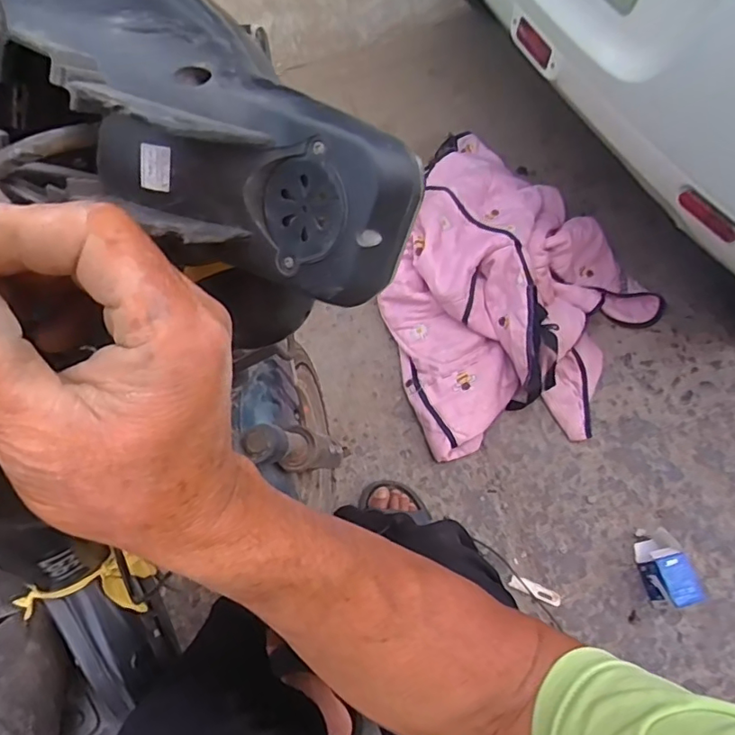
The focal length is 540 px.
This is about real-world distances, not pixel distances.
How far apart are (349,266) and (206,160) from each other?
6.3 centimetres

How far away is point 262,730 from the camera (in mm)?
390

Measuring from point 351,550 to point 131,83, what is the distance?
0.203 meters

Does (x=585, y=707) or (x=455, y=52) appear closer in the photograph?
(x=585, y=707)

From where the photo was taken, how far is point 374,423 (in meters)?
0.979

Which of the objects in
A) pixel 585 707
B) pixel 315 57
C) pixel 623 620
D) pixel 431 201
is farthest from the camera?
pixel 315 57

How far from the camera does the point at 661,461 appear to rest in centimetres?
97.4

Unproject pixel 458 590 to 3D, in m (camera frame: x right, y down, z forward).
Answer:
(0.050, 0.122, 0.295)

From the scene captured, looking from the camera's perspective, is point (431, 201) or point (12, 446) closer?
point (12, 446)

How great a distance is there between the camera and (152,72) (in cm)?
18.1

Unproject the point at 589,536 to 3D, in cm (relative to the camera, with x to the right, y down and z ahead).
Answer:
(37.6, 28.6, 91.1)

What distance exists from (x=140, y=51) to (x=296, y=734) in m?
0.459

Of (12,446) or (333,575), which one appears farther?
(333,575)

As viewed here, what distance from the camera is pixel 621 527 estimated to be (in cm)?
92.2

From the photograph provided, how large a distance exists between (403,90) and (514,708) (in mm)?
1298

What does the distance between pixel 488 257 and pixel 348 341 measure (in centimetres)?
30.8

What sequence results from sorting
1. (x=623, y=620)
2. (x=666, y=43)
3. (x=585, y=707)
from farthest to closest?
(x=623, y=620)
(x=666, y=43)
(x=585, y=707)

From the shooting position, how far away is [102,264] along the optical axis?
150 millimetres

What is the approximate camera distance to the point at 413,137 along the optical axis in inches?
48.18

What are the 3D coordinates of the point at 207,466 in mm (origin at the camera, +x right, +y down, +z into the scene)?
(-54, 33, 182)

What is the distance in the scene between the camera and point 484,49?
4.316ft

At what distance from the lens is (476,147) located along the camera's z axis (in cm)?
119.7

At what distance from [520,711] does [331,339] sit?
2.657 feet
